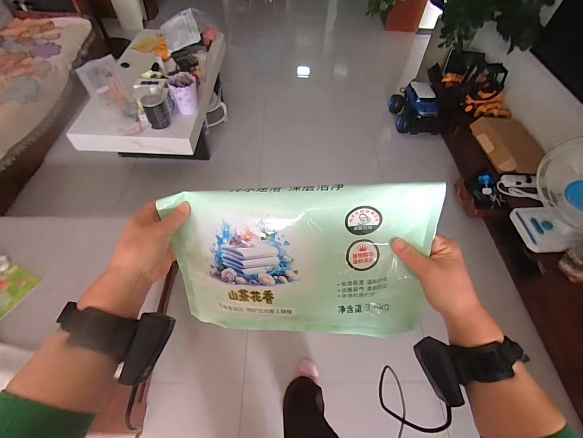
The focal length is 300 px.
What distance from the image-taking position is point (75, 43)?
6.837ft

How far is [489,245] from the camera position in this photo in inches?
68.23

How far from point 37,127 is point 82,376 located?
80.63 inches

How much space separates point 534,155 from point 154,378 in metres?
2.088

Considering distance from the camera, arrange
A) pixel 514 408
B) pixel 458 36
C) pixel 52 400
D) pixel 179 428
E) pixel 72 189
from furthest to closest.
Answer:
pixel 72 189
pixel 458 36
pixel 179 428
pixel 514 408
pixel 52 400

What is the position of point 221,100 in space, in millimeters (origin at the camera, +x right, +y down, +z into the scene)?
(-479, -805, 2035)

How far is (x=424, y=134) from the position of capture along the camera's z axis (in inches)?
80.66

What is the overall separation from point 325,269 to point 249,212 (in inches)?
4.66

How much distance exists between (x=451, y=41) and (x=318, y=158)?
1050mm

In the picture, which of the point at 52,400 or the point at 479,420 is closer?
the point at 52,400

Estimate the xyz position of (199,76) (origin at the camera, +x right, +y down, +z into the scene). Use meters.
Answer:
(-0.532, -0.823, 1.733)

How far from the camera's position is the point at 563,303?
120.2 cm

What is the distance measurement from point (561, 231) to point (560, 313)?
35.2 cm

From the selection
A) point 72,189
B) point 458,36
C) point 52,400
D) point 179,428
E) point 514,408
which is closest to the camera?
point 52,400

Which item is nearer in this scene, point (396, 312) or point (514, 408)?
point (514, 408)

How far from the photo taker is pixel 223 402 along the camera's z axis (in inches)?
45.95

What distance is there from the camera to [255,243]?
371mm

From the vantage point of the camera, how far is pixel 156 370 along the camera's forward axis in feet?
3.877

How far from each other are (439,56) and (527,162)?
90.6 cm

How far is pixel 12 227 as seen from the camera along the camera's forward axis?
116.3 centimetres

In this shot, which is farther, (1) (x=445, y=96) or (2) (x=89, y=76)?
(1) (x=445, y=96)

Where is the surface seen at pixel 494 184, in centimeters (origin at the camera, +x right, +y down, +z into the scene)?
(109.3, -18.6, 161.0)

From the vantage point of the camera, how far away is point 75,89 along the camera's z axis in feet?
6.699
